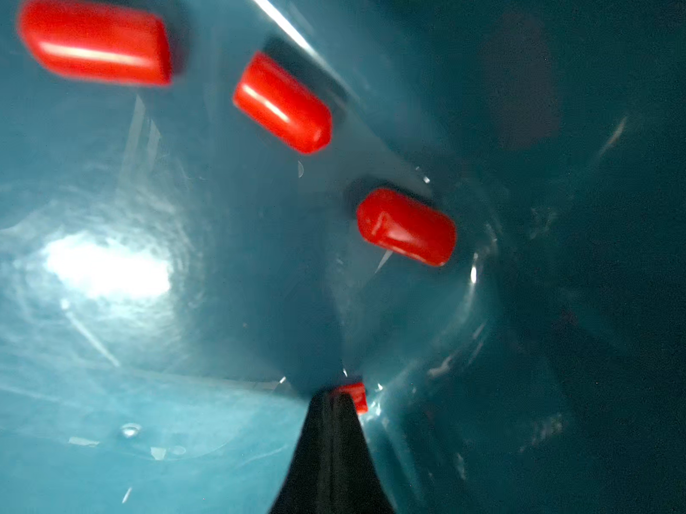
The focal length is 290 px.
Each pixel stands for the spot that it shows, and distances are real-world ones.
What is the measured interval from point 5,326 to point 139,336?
0.026 meters

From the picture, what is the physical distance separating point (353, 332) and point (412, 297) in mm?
20

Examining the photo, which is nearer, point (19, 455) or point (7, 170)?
point (7, 170)

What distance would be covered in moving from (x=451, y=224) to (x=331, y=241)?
3.0cm

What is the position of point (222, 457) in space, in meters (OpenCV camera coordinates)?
(-0.041, 0.063, 0.095)

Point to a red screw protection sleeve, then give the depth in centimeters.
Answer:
(353, 396), 9.6 centimeters

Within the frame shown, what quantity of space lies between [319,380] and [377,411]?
2.9cm

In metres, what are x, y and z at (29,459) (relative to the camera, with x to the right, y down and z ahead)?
(-0.087, 0.053, 0.076)

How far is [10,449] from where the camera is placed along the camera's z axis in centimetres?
7.3

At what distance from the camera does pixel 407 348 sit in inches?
3.78

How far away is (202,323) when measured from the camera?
7.3cm

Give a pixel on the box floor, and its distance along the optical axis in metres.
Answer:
(91,356), 0.068 metres

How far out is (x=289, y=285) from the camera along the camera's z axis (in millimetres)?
75

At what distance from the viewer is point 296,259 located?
7.2cm

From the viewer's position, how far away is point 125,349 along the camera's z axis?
0.070 meters

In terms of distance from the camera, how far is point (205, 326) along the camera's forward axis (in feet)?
0.240

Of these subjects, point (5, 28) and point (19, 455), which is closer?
point (5, 28)

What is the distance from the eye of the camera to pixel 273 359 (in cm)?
8.4
